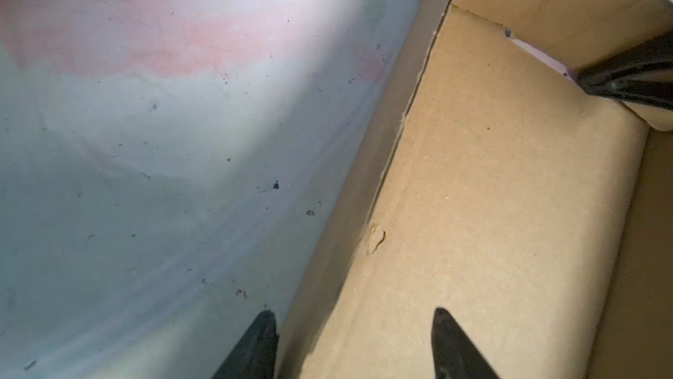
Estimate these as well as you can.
Under 4 inches from my fingertips to the box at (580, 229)? -> no
